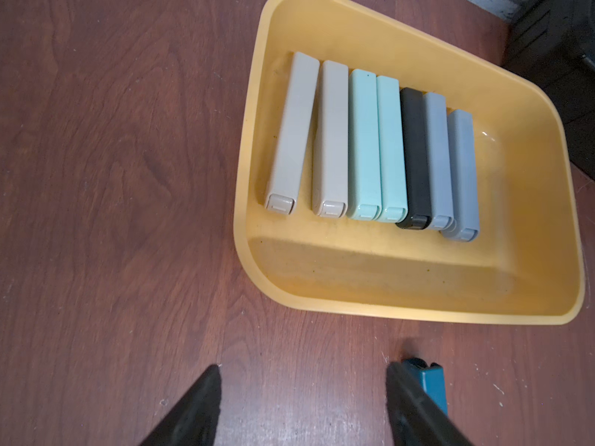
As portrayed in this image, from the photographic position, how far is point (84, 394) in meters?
0.18

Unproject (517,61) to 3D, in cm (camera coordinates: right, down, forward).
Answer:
(31.9, -22.0, 35.0)

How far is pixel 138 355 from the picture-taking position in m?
0.20

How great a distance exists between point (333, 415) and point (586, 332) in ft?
1.26

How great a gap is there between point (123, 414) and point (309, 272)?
0.17 metres

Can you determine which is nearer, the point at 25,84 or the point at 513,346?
the point at 25,84

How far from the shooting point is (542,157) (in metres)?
0.29

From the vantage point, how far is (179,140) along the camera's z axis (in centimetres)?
23.1

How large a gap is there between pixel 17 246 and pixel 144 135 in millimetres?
116

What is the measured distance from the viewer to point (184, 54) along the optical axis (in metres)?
0.25

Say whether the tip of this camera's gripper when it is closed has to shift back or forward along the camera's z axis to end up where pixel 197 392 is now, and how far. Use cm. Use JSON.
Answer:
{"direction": "back", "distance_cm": 1.9}

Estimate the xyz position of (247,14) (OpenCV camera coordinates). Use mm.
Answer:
(-53, -210, 272)

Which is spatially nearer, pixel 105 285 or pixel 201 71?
pixel 105 285

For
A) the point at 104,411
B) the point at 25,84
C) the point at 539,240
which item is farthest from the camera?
the point at 539,240

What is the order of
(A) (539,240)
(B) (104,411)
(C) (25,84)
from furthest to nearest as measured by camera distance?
(A) (539,240)
(C) (25,84)
(B) (104,411)

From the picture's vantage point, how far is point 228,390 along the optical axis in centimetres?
20.6

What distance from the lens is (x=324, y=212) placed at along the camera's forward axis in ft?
0.76

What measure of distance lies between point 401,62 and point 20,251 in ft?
1.19

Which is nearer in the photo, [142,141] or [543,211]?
[142,141]

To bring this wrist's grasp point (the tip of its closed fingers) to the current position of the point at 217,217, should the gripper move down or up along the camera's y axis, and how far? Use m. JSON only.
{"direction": "up", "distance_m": 0.056}

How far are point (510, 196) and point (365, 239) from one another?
0.725 ft

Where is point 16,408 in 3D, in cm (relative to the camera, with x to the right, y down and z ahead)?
(-18.7, 11.5, 17.2)

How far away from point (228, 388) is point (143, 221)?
0.15 meters

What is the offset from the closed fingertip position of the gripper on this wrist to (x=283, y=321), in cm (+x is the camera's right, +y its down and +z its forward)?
(-1.6, 3.3, 13.2)

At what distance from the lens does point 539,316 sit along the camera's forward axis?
22.1cm

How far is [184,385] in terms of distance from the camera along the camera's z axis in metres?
0.20

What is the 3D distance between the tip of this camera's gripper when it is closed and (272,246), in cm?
14.3
